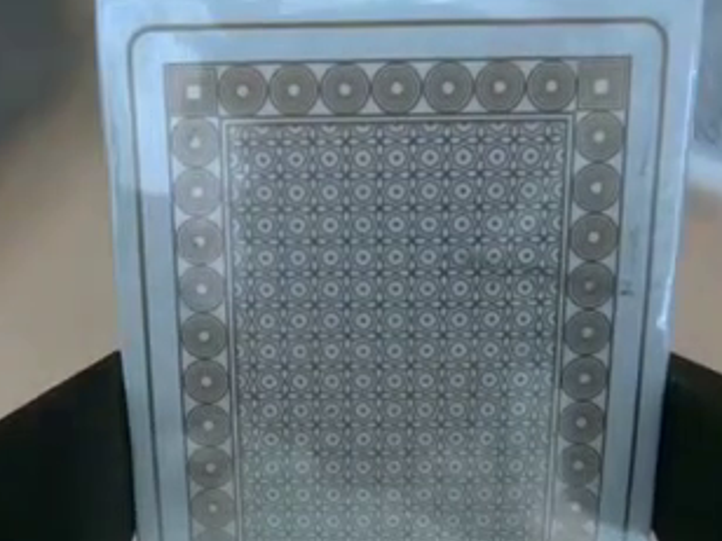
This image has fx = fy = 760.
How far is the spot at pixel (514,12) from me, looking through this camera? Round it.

3in from the camera.

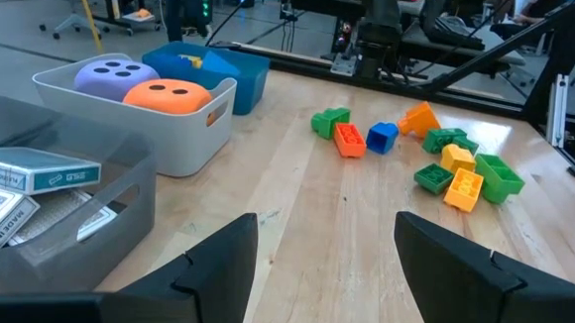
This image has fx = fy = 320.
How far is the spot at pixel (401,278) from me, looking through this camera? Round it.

11in from the camera.

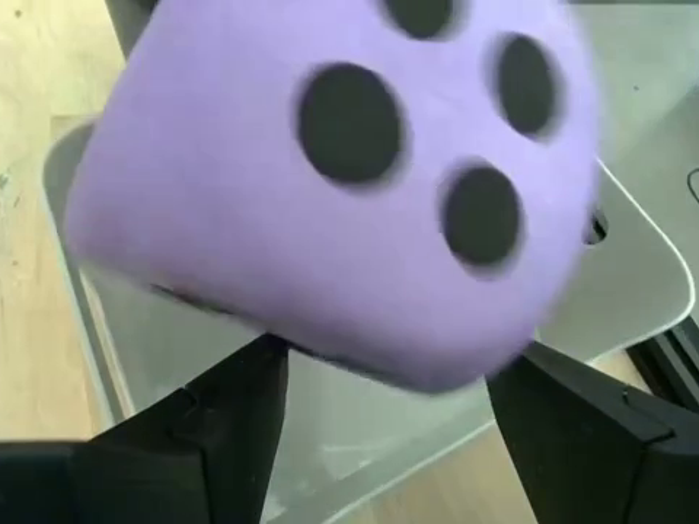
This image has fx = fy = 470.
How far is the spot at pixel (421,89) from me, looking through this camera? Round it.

2in from the camera.

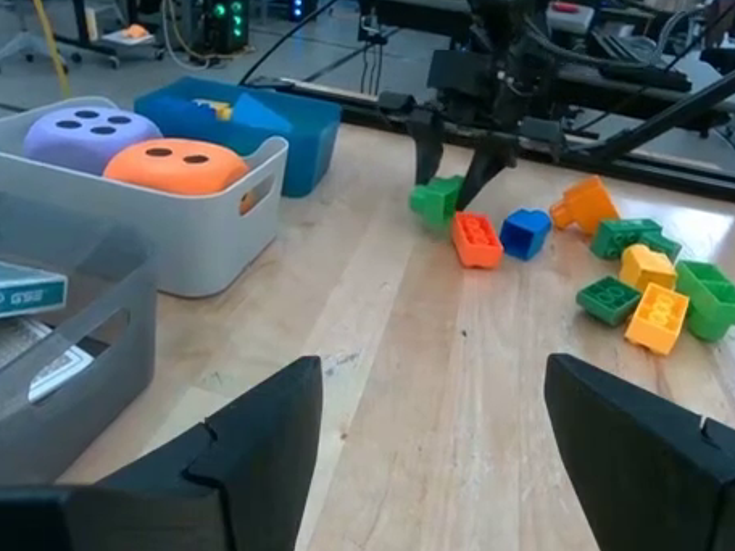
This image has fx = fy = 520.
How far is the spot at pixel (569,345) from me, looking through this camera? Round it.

15in from the camera.

